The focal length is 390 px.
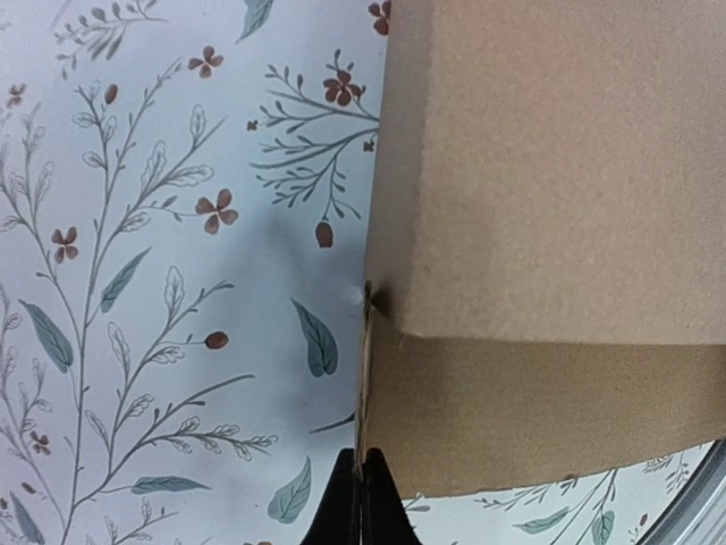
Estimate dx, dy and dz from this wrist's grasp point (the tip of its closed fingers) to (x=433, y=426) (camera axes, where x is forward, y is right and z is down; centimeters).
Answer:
(2.0, 2.3, -0.3)

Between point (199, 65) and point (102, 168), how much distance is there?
50 mm

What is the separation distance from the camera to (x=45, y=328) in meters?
0.113

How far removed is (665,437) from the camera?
13.0 cm

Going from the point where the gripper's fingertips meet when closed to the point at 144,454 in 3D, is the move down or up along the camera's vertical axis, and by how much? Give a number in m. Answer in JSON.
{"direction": "down", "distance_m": 0.018}

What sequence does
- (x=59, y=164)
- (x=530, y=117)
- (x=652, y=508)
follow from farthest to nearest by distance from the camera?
(x=652, y=508) > (x=59, y=164) > (x=530, y=117)

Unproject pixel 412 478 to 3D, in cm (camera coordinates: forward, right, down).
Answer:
(11.7, 1.8, 7.2)

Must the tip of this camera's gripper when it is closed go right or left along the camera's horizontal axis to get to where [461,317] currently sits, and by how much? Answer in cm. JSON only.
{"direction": "right", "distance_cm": 1.9}

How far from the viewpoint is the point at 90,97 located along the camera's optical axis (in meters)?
0.112

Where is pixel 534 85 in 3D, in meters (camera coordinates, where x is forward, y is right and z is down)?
(0.071, 0.037, -0.039)

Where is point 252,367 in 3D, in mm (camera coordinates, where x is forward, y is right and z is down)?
(121, -35, 33)

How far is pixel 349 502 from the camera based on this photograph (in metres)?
0.068

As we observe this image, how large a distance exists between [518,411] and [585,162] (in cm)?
8.3

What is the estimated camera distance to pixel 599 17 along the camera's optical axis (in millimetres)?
70

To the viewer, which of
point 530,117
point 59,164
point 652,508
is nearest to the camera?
point 530,117

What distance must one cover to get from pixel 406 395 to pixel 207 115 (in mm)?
111

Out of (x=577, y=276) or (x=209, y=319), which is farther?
(x=209, y=319)

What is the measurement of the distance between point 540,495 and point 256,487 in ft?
0.379

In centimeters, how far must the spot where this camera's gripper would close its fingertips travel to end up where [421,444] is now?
2.9

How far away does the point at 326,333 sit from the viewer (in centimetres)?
12.3

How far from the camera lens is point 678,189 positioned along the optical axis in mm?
75

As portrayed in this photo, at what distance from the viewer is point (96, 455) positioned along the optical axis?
0.116 meters

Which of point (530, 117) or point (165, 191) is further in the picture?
point (165, 191)

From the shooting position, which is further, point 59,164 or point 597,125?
point 59,164

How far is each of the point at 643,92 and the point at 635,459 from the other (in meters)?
0.157

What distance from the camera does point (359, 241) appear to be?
4.83 inches

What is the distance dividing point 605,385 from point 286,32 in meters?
0.171
